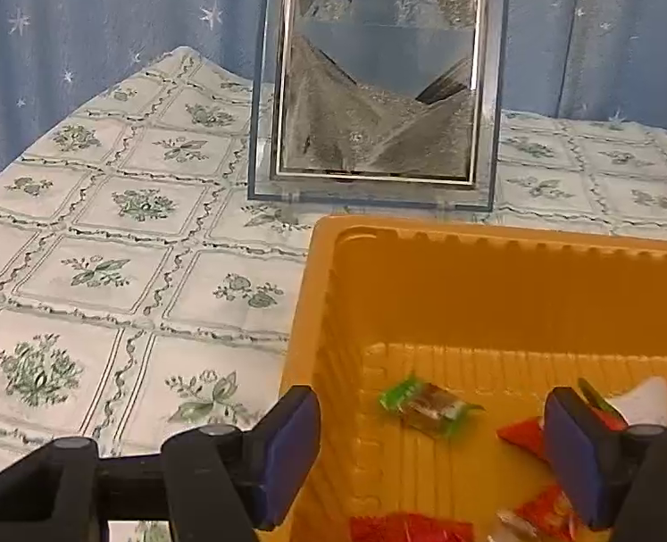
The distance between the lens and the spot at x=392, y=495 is 28.3 centimetres.
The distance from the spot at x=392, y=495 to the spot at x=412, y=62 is 29.4 centimetres.
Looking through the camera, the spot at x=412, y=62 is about 44.5 centimetres away.
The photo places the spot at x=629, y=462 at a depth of 9.4 centimetres.
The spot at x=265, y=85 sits 44.8 centimetres from the camera.
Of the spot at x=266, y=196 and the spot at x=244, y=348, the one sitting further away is the spot at x=266, y=196.
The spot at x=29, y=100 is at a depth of 78.7 centimetres.
